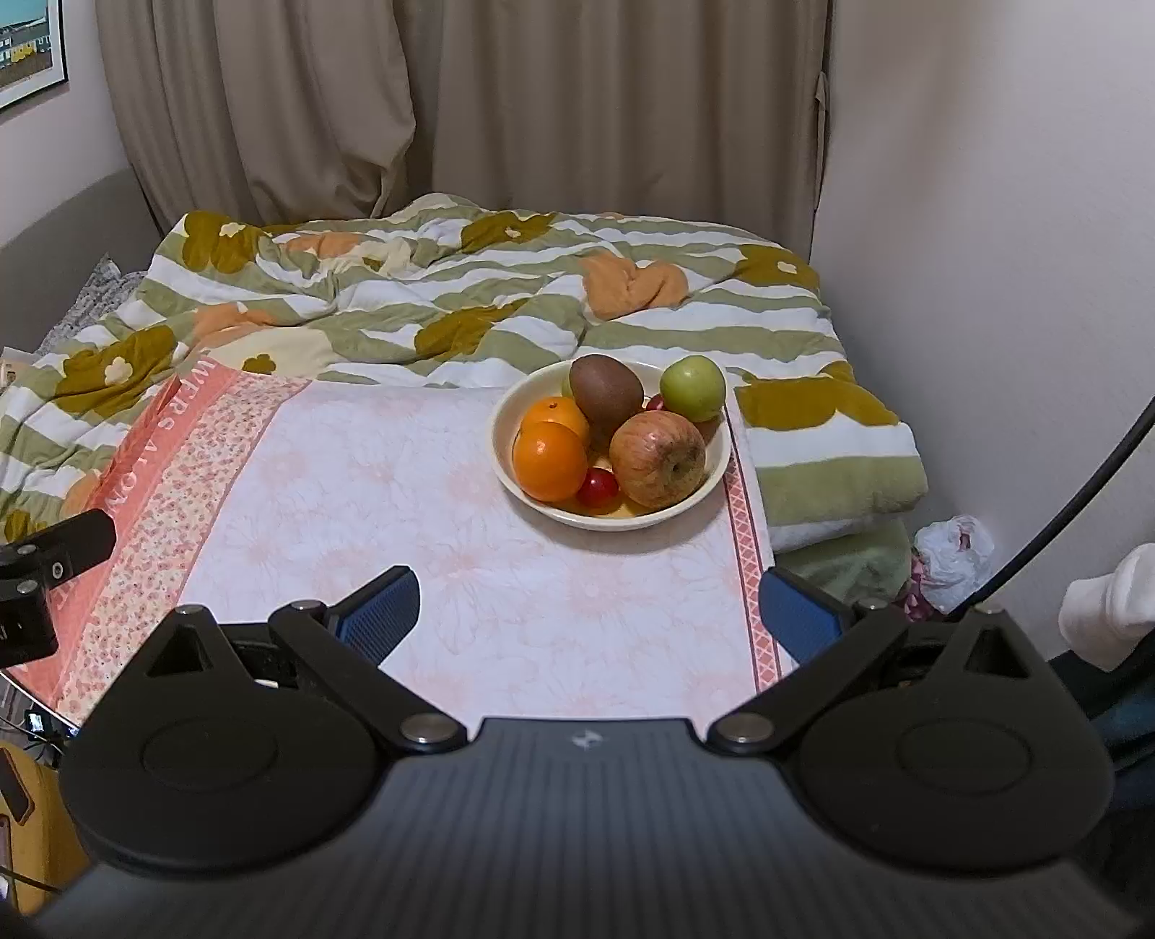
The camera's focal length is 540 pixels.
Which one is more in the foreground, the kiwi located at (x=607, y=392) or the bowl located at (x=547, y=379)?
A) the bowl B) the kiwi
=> B)
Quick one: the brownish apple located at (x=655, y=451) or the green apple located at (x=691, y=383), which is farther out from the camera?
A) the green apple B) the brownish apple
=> A)
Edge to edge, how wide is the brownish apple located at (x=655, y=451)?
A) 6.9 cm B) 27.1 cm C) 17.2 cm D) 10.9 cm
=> A)
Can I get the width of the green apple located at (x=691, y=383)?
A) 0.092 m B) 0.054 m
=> B)
